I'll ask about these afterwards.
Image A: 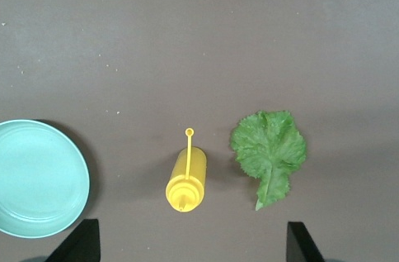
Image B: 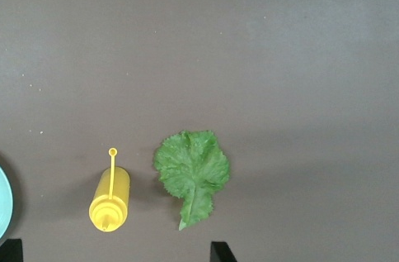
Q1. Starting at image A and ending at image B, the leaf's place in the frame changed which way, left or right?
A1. left

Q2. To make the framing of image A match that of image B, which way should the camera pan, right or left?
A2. right

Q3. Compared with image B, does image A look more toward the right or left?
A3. left

